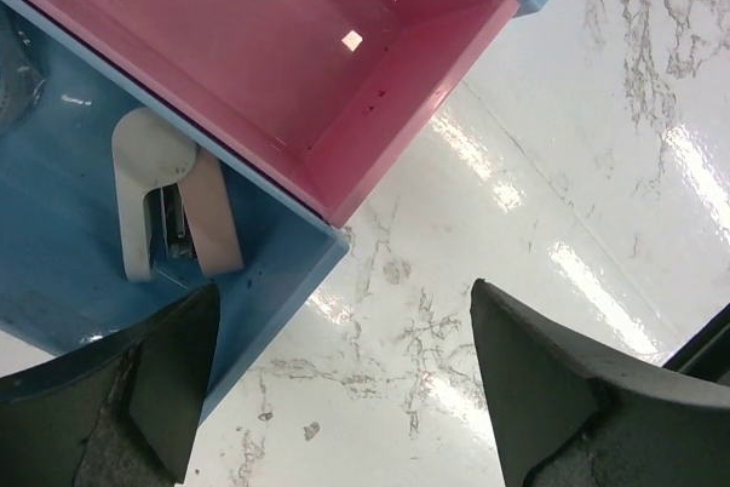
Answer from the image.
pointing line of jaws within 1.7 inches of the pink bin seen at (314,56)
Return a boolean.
true
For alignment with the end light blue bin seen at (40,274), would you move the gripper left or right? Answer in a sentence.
For the end light blue bin seen at (40,274), it's left.
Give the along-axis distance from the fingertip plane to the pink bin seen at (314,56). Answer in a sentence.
The pink bin seen at (314,56) is 3.5 inches ahead.
